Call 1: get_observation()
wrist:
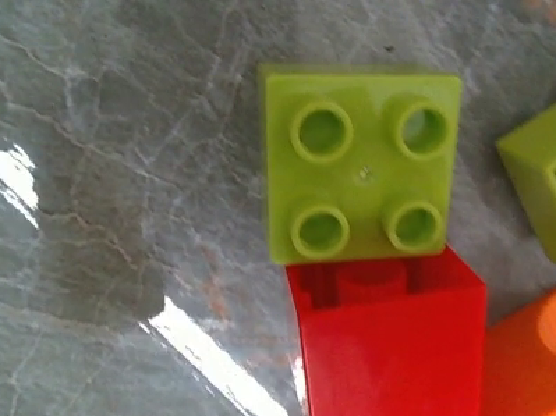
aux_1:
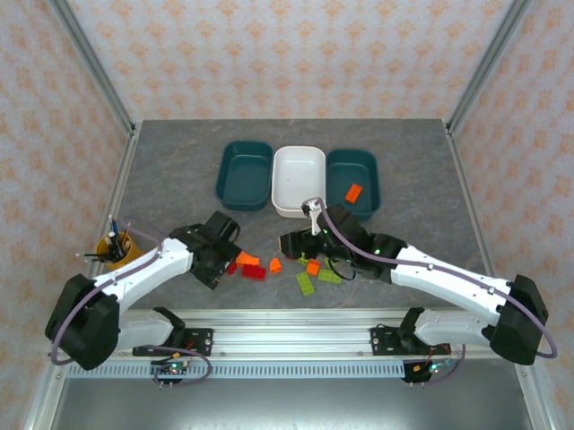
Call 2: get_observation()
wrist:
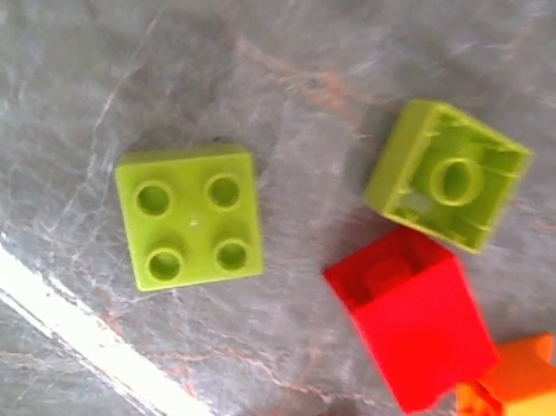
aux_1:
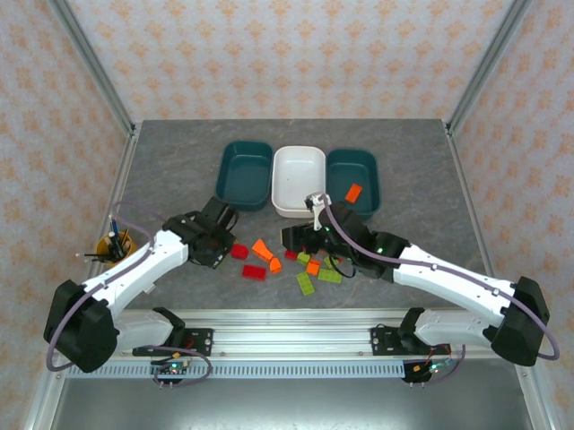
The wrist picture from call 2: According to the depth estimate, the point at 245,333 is 17 cm from the camera.
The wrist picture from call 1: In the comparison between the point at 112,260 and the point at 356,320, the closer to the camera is the point at 356,320.
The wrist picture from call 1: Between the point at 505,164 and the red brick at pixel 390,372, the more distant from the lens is the point at 505,164.
